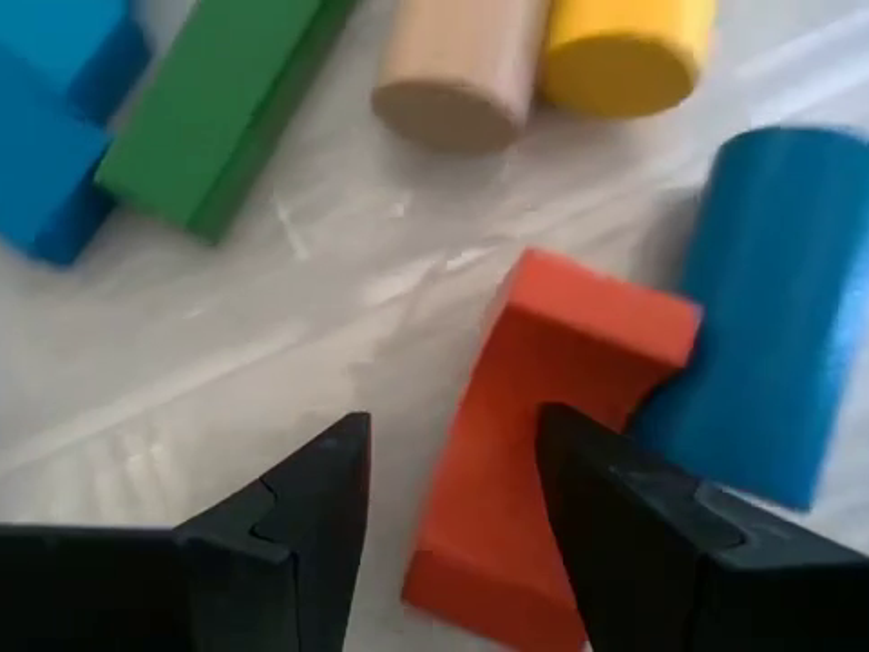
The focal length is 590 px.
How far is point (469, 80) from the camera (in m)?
0.11
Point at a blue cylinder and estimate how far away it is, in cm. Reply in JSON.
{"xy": [775, 310], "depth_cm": 9.7}
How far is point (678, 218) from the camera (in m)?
0.13
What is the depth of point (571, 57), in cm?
10.9
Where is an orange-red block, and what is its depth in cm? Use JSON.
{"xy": [502, 462], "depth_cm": 10.4}
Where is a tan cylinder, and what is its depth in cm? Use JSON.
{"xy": [457, 82], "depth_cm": 10.7}
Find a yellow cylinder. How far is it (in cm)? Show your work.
Pixel: (620, 44)
Endpoints: (544, 59), (706, 59)
Span in pixels = 706 − 544 = 162 px
Real span ≈ 2.9 cm
Depth = focal length × real span ÷ span in pixels = 590 × 2.9 ÷ 162 = 10.6 cm
